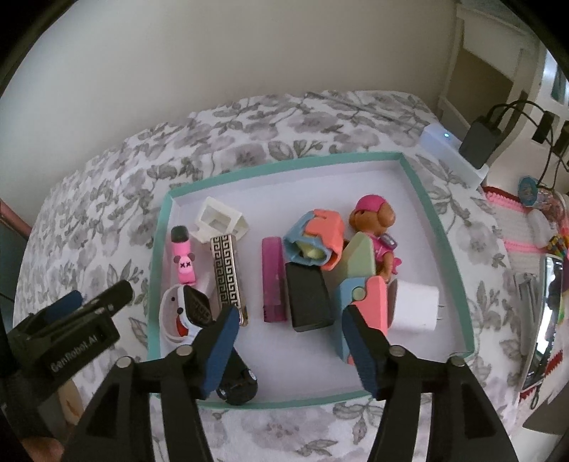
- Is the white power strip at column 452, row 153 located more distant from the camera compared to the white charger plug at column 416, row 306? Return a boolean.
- True
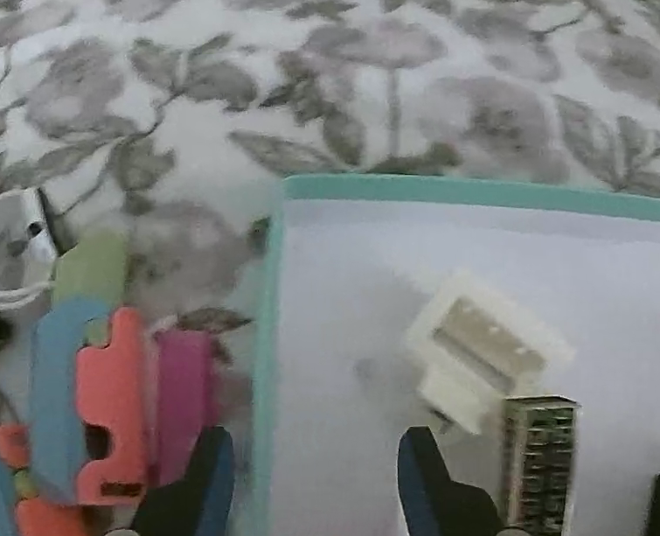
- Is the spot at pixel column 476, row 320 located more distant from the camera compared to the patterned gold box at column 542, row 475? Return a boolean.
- True
